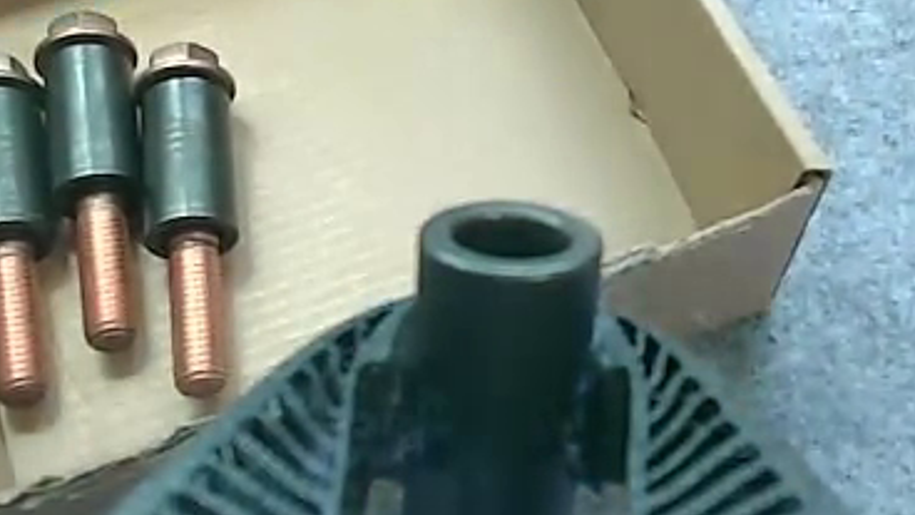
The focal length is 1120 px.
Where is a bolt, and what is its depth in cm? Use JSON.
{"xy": [187, 90], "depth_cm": 23.1}
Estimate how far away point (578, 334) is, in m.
0.113
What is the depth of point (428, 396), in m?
0.115
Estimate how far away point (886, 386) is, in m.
0.221
